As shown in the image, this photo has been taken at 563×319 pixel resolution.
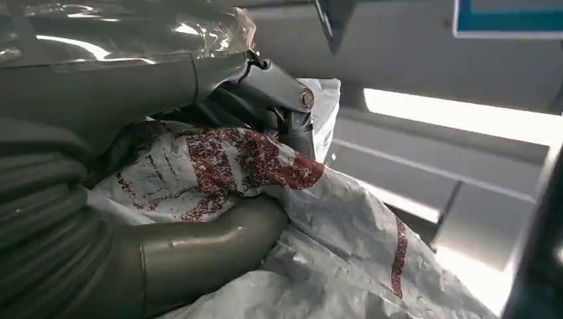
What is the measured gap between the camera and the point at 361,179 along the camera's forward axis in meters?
2.741

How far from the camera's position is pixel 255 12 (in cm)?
271.5
